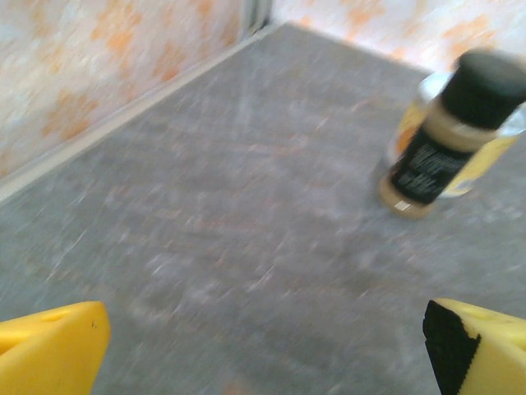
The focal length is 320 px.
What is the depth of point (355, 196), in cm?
23.6
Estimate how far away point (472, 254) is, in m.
0.21
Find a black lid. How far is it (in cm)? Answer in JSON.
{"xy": [485, 90], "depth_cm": 15.7}
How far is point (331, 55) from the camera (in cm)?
39.9
